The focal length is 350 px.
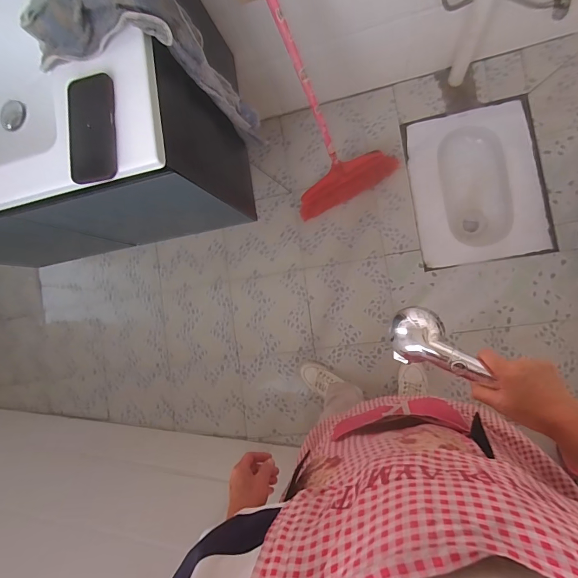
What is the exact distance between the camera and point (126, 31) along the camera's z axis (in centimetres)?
53.4

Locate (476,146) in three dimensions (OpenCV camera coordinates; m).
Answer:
(0.652, -0.495, 1.227)

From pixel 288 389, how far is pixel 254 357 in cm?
17.6

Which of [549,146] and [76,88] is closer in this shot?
[76,88]

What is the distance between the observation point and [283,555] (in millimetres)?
243

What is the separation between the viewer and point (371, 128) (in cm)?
129.5

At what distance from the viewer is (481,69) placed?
1.183m

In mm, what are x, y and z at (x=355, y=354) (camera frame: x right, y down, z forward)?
(239, 236, 1276)

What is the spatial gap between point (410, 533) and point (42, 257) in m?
1.752

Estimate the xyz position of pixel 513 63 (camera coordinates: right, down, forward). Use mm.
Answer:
(748, -750, 1175)

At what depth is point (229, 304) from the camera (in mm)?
1399

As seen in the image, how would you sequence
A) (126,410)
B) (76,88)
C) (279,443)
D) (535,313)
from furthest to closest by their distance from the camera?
1. (126,410)
2. (279,443)
3. (535,313)
4. (76,88)

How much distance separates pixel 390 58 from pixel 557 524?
1.300 m

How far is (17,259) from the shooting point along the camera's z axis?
60.62 inches

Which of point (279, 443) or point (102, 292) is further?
point (102, 292)

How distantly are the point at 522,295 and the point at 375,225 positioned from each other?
53.7cm

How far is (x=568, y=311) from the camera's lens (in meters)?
1.137

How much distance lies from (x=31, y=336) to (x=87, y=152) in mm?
1503

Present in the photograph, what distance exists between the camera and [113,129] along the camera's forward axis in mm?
543

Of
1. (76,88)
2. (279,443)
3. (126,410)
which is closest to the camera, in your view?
(76,88)

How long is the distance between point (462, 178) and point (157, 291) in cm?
124.8

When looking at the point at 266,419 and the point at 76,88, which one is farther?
the point at 266,419

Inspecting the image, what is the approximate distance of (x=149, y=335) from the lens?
146.9cm
